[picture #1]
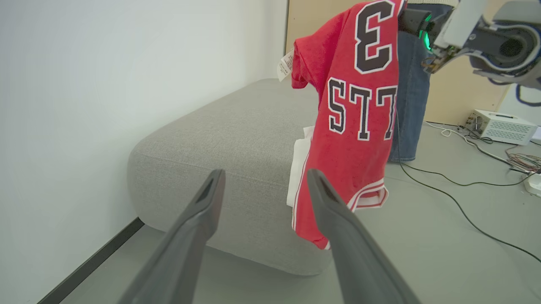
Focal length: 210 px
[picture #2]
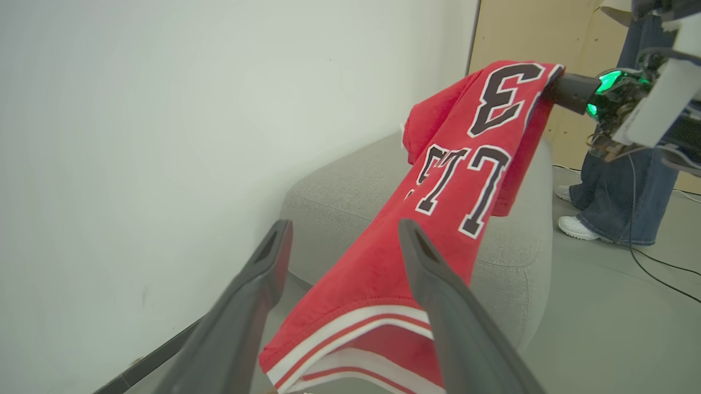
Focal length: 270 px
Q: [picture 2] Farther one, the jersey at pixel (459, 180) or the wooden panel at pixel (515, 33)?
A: The wooden panel is the farther one.
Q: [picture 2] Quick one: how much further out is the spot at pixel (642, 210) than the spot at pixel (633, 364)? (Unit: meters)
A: The spot at pixel (642, 210) is 0.268 m farther back.
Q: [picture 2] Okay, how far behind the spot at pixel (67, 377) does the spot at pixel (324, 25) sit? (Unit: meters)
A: Just about 0.244 m.
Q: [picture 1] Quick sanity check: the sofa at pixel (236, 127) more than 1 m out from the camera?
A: no
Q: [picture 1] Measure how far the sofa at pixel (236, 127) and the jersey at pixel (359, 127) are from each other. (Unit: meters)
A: My estimate is 0.351 m.
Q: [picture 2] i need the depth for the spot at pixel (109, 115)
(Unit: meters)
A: It's about 0.382 m away.
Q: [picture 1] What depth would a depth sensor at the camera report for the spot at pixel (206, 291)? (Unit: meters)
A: Its depth is about 0.517 m.
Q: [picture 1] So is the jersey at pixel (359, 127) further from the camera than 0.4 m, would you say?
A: no
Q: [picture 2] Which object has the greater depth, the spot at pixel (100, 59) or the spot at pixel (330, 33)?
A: My answer is the spot at pixel (330, 33).
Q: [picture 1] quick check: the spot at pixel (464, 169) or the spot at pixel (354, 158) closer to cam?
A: The spot at pixel (354, 158) sits closer.
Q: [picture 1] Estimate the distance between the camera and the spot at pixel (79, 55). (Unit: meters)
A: Depth: 0.417 m.
